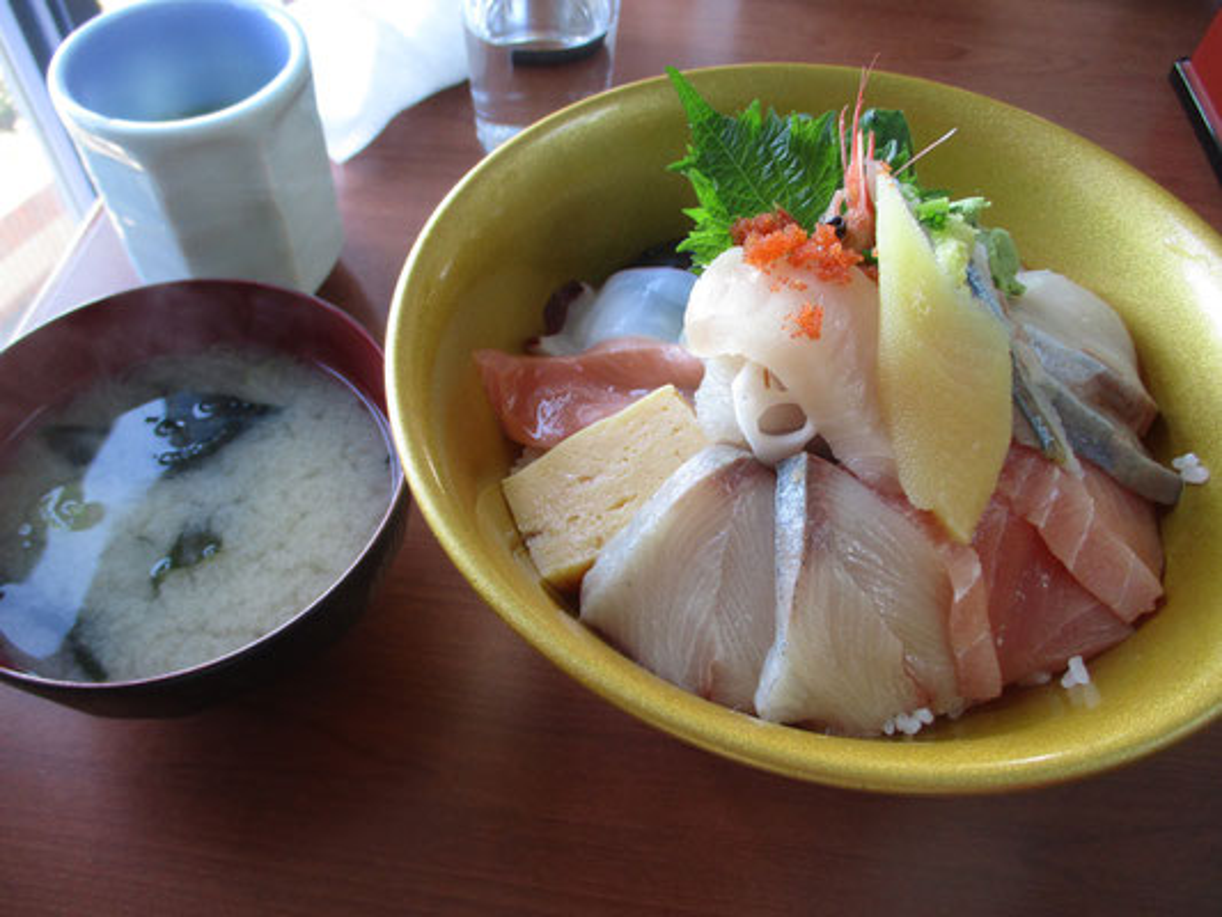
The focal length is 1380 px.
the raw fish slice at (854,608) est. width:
4.1 cm
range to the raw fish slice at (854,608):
31.8 cm
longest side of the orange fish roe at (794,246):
3.1 cm
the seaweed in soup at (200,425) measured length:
3.4 cm
